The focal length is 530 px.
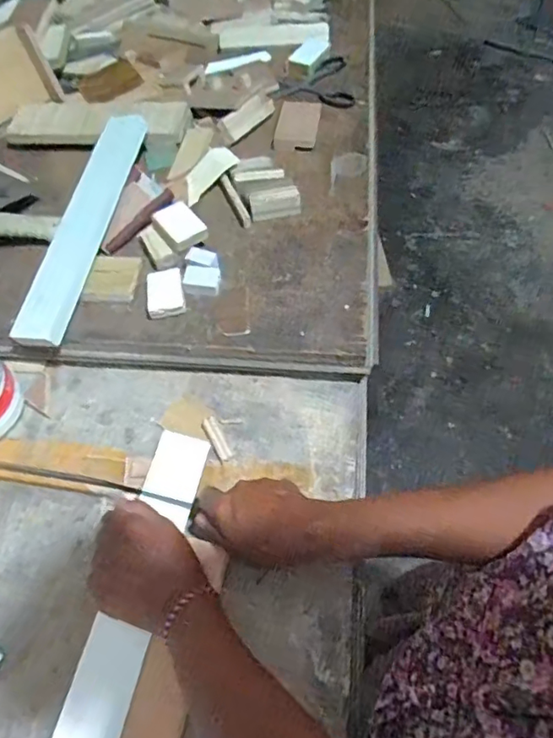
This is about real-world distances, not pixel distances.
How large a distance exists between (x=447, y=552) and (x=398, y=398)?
1170 mm

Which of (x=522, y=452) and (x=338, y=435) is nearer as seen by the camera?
(x=338, y=435)

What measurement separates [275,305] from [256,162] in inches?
8.12

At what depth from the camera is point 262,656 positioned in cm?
46.3

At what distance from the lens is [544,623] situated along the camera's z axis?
28.5 cm

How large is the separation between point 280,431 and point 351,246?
223mm

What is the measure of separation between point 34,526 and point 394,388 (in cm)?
116.0

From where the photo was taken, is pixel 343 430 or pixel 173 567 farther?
pixel 343 430

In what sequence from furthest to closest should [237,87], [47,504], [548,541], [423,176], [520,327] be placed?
[423,176], [520,327], [237,87], [47,504], [548,541]

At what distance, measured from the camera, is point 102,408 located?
22.79 inches

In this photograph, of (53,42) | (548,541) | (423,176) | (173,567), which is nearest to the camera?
(548,541)

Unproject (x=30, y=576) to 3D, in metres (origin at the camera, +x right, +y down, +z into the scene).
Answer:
(-0.223, 0.187, 0.497)

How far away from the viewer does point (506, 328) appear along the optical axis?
1.624m

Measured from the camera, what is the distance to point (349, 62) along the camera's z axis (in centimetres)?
79.1

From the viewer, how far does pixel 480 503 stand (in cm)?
37.4

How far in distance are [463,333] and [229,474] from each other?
4.144 feet

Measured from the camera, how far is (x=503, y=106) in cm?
225.5

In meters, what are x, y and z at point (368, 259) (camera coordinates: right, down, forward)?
(0.103, -0.123, 0.590)

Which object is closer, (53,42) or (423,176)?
(53,42)

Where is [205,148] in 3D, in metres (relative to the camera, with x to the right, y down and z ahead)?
(-0.093, -0.291, 0.686)

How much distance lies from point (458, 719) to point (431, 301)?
149.1 centimetres

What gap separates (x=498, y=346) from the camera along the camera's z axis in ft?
5.210

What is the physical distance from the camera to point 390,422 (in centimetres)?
149.2
